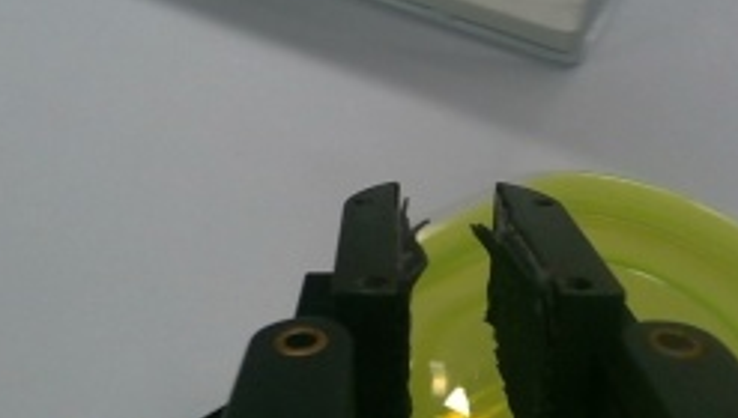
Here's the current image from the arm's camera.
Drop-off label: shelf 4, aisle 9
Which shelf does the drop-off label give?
The label gives shelf 4.
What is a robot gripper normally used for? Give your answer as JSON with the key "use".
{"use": "grasping and holding objects"}
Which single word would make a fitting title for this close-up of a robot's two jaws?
Gripper
In terms of distance to the camera, which is greater: the bowl at pixel column 730, row 294 or the point at column 563, row 94?
the point at column 563, row 94
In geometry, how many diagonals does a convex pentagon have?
A convex pentagon has five diagonals.
how much farther is the point at column 419, row 105 compared to the point at column 285, row 300
I need it in cm. Roughly is fine.
about 4 centimetres
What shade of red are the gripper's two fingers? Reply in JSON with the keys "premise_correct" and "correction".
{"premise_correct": false, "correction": "The gripper's fingers are black, not red."}
How distant is the bowl at pixel column 730, row 294 from the point at column 321, row 303? I need it in cm. Roughly is fine.
about 16 centimetres
What's the range from the camera to the point at column 321, row 303? I need it in cm. Roughly is fine.
about 9 centimetres
